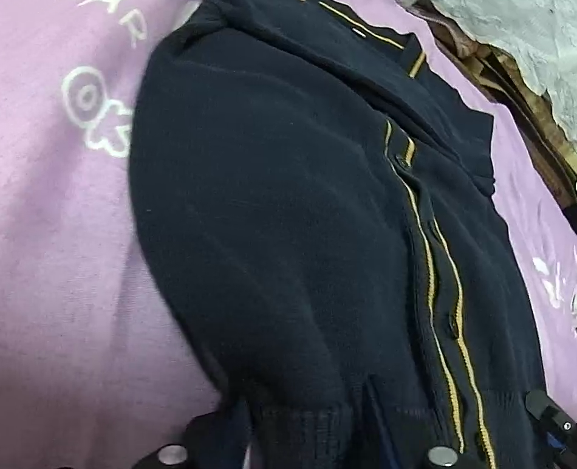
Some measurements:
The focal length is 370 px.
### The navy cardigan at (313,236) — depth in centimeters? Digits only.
14.2

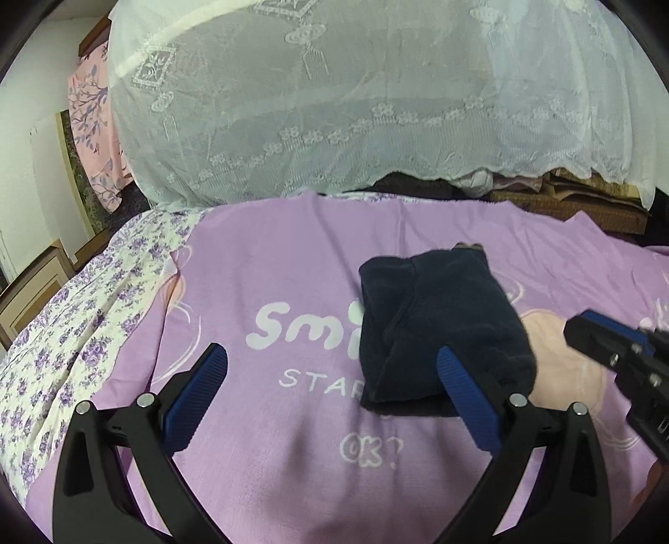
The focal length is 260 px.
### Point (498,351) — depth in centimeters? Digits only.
17.3

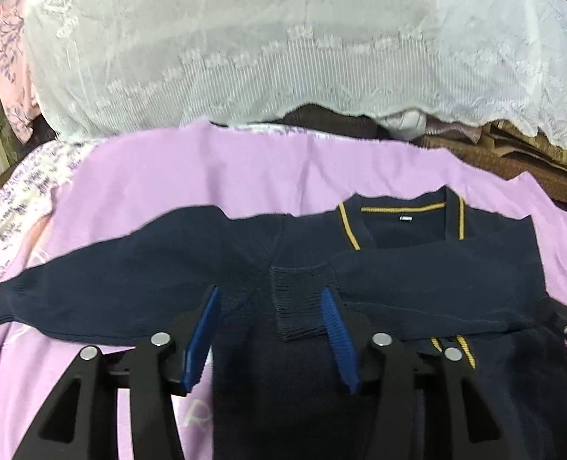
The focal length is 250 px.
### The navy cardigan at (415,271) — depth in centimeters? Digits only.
20.0

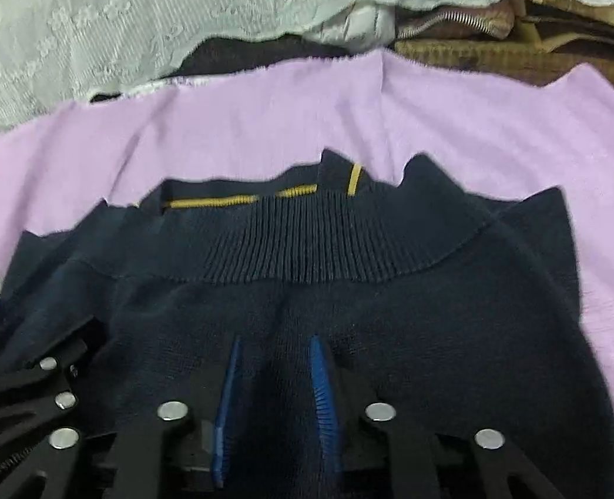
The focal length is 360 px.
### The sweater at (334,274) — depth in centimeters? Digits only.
16.4

